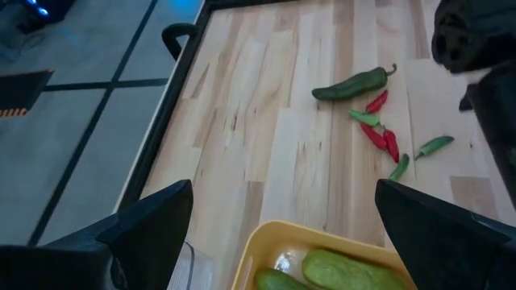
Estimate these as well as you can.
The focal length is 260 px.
Operator: Sweeping upward from the bottom border of the picture, would the chillies at x=391, y=143 be reached before the cucumbers at x=347, y=270?
Robot: no
Operator: If y counts upward from the bottom of the image, does min(y of the cucumbers at x=347, y=270, y of the chillies at x=391, y=143) equal the y of the cucumbers at x=347, y=270?
Robot: yes
